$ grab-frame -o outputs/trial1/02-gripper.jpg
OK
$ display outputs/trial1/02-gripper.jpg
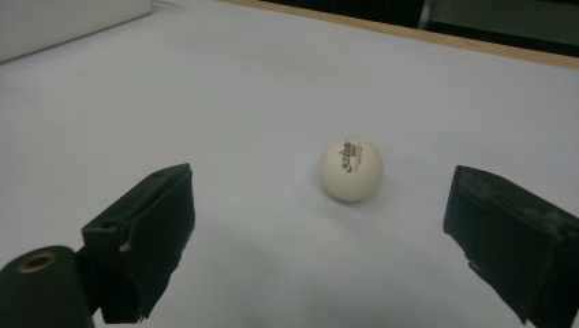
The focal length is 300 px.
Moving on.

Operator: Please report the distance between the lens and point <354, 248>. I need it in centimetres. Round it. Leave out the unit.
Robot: 17
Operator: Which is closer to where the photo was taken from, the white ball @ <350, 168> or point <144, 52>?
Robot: white ball @ <350, 168>
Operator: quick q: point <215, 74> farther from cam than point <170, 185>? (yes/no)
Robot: yes
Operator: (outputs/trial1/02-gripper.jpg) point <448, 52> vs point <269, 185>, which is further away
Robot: point <448, 52>
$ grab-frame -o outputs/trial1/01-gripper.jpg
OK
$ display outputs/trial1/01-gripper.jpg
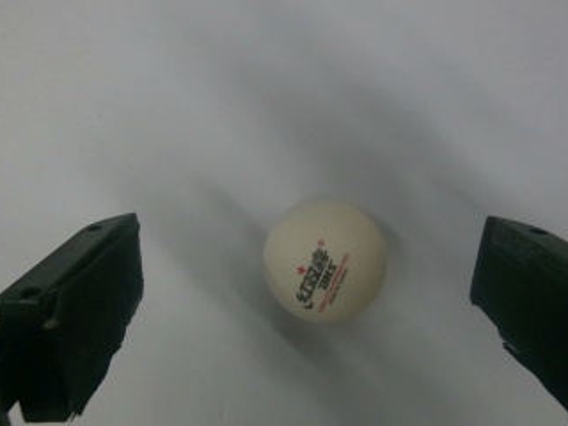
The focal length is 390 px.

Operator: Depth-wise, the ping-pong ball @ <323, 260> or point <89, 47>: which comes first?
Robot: ping-pong ball @ <323, 260>
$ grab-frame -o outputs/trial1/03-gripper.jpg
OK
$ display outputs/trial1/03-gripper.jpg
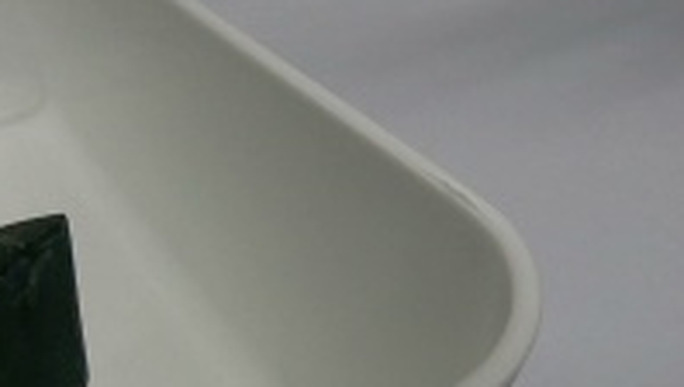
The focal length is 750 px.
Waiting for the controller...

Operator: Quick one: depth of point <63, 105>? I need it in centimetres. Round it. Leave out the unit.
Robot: 27
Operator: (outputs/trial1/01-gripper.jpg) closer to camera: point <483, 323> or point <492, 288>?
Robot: point <492, 288>
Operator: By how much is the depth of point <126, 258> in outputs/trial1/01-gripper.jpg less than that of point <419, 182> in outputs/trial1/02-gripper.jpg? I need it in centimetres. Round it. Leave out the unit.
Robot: 13
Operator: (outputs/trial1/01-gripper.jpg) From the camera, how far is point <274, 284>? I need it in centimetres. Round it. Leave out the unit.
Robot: 12
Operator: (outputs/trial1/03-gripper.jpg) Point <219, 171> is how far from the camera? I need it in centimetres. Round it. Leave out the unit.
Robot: 16
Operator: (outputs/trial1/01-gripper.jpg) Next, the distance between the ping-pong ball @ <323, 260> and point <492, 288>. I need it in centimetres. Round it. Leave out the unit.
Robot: 4
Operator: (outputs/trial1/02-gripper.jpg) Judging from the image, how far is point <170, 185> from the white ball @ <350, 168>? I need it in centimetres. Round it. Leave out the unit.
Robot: 11
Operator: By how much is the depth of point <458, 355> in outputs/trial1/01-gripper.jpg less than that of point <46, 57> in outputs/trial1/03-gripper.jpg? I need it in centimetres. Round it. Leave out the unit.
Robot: 12
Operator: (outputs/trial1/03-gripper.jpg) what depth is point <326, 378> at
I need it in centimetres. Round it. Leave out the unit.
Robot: 16
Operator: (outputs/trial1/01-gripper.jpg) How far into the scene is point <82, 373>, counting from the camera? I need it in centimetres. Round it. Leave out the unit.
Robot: 7
